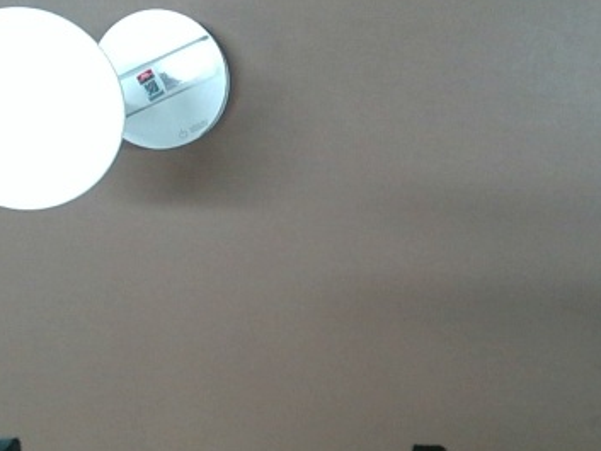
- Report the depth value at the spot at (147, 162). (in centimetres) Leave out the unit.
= 60.7
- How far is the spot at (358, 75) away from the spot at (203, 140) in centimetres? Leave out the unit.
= 15.2
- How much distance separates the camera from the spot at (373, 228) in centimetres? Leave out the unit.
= 62.4
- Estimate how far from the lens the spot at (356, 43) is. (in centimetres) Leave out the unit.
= 59.5
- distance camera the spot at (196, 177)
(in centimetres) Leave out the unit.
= 61.1
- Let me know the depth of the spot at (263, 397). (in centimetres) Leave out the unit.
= 64.9
